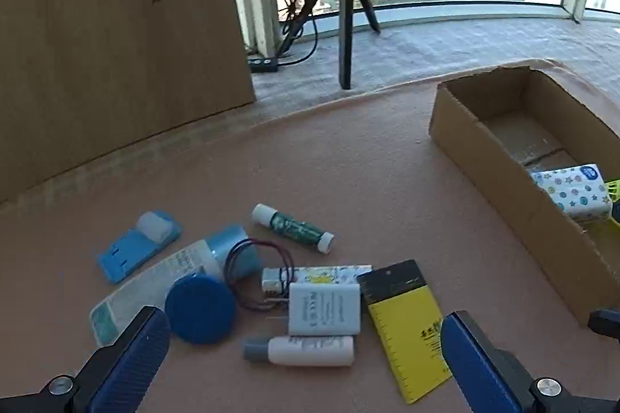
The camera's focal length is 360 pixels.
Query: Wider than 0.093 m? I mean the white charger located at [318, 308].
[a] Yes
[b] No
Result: [b]
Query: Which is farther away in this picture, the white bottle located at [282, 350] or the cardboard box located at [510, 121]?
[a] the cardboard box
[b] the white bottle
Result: [a]
